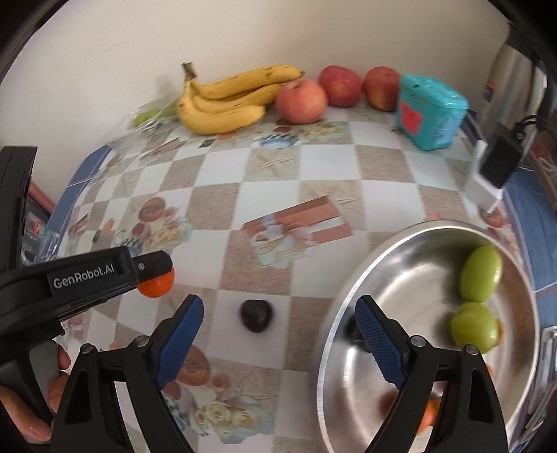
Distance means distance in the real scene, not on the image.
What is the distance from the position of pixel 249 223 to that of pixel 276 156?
95 millimetres

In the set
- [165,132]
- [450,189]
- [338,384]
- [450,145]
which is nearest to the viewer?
[338,384]

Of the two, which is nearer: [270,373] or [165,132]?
[270,373]

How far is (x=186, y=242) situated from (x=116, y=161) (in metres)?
0.358

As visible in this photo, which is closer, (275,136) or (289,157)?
(289,157)

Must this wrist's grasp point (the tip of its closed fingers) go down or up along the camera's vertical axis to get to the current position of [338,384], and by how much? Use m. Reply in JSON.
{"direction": "down", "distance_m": 0.065}

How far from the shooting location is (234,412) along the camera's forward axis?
129mm

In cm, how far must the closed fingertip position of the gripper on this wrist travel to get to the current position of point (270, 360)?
6.0

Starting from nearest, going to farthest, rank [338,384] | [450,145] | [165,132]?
1. [338,384]
2. [450,145]
3. [165,132]

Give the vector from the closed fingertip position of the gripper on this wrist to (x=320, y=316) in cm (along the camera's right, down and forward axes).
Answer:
(3.2, 2.3, 2.8)

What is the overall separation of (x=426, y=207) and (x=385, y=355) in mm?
171

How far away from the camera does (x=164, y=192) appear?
0.852ft

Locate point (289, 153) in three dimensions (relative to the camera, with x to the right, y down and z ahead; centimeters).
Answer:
(1.4, -10.4, 24.3)

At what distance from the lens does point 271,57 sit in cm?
28.4

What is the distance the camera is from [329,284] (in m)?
0.167

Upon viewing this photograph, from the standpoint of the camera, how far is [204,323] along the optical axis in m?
0.171

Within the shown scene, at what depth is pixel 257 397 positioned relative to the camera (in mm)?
134

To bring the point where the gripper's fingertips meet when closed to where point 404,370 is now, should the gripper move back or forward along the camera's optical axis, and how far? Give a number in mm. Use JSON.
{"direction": "back", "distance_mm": 72}

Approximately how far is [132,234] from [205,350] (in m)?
0.184

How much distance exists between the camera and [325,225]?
19.2 centimetres

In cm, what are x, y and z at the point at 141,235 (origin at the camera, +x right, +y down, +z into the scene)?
(-17.5, -0.6, 23.4)

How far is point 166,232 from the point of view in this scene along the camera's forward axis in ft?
0.745

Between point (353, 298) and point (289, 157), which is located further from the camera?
point (289, 157)

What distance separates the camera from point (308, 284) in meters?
0.171

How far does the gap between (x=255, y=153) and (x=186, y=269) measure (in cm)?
16.2

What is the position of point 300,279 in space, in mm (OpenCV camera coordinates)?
(19, 33, 174)

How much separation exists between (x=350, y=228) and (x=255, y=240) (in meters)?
0.087
